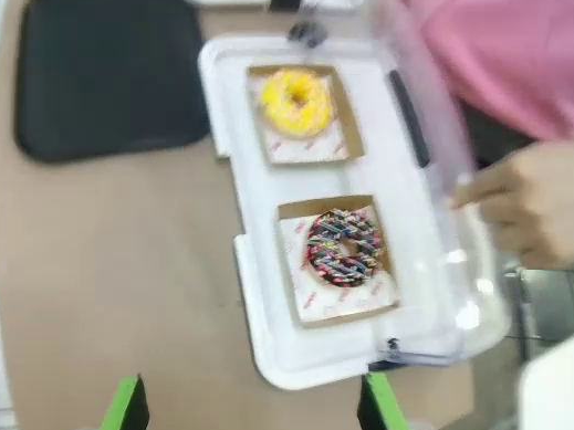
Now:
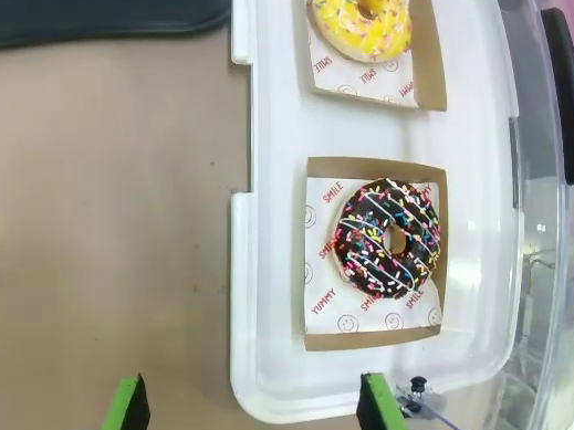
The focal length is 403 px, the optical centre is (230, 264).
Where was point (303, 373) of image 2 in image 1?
[306, 351]
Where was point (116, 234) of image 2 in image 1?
[162, 278]
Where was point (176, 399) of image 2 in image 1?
[220, 388]
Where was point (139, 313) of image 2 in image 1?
[185, 328]
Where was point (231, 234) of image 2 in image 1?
[238, 265]
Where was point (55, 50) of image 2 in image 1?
[100, 162]
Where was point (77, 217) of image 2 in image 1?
[133, 270]
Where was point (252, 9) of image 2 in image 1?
[225, 119]
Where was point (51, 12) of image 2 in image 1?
[92, 136]
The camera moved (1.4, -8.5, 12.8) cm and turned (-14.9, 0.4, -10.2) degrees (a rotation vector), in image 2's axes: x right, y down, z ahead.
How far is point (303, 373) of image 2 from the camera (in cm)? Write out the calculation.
Same point in image 1: (306, 351)
Lens distortion: small
Corrected for the turn = (306, 351) rotated by (14.9, -0.4, 10.2) degrees = (294, 257)
Parallax in y = 257 − 373 = -116 px
Pixels from centre = 257 − 264 = -7 px
Depth = (focal length × move down − pixels from centre × move ahead) / parallax = (403 × (-8.5) − (-7) × 12.8) / (-116) = (-3425.5 − (-89.6)) / (-116) = -3335.9 / (-116) = 28.8 cm
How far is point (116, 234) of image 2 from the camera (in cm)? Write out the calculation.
Same point in image 1: (162, 278)
Lens distortion: small
Corrected for the turn = (162, 278) rotated by (14.9, -0.4, 10.2) degrees = (165, 159)
Parallax in y = 159 − 234 = -75 px
Pixels from centre = 159 − 264 = -105 px
Depth = (focal length × move down − pixels from centre × move ahead) / parallax = (403 × (-8.5) − (-105) × 12.8) / (-75) = (-3425.5 − (-1344)) / (-75) = -2081.5 / (-75) = 27.8 cm
